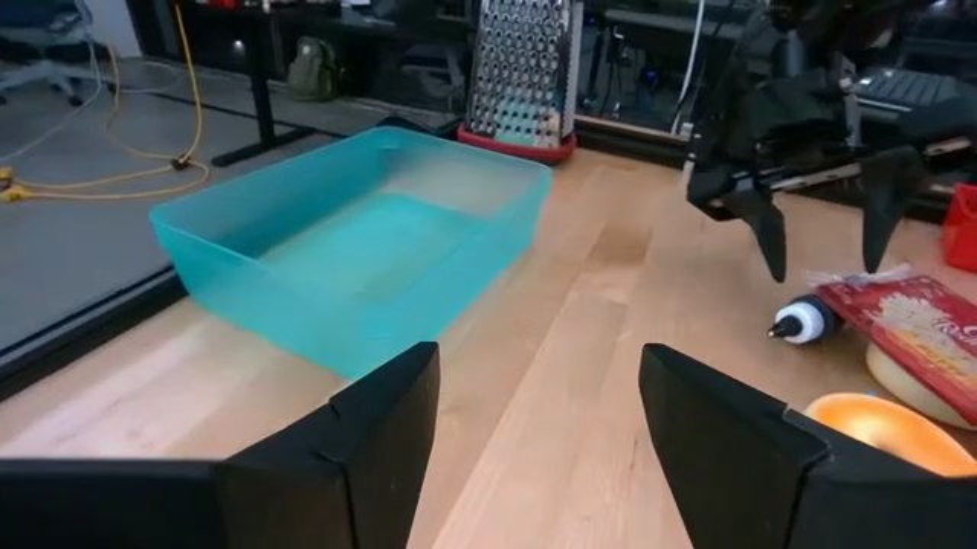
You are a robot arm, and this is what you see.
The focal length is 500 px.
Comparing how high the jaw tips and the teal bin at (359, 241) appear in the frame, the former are lower.
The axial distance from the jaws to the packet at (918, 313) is 21.5cm.
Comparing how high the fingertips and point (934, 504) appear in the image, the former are higher.
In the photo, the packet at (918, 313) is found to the right of the gripper.
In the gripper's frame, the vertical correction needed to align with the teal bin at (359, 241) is 6.0cm down.
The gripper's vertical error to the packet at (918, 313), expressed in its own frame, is 8.3cm down.
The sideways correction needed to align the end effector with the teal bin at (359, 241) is 12.7cm to the left.
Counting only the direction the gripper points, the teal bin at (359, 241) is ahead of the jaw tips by 31.6cm.
